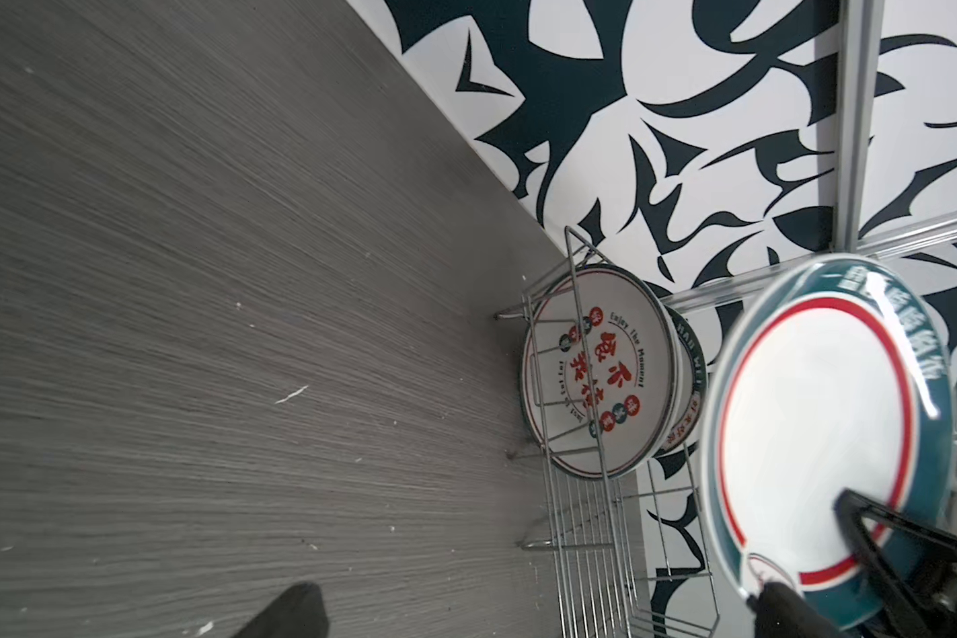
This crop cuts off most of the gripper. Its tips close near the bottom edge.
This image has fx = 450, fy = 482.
sideways offset of the round white plate @ x=832, y=401 from fingertips: right: 185mm
forward reach from the fingertips to the round white plate @ x=832, y=401: 169mm
